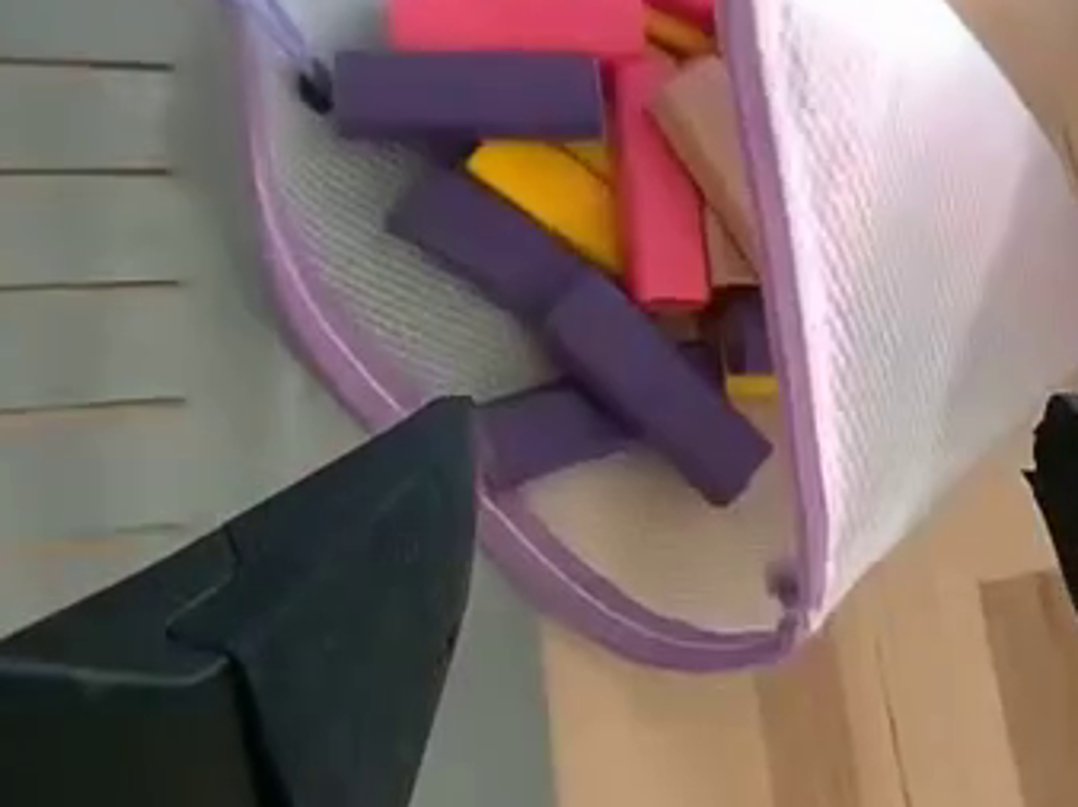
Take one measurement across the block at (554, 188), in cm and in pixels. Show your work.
True span ≈ 4.5 cm
Opposite edges: (488, 142), (616, 233)
Apparent span = √((616 - 488)² + (233 - 142)²) = 157 px
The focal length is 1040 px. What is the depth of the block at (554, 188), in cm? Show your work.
Depth = focal length · true span / apparent span = 1040 · 4.5 / 157 = 29.8 cm
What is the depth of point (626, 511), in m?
0.31
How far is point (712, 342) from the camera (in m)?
0.31
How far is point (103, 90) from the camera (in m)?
0.28
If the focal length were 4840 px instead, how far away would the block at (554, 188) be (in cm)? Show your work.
Depth = focal length · true span / apparent span = 4840 · 4.5 / 157 = 138.7 cm
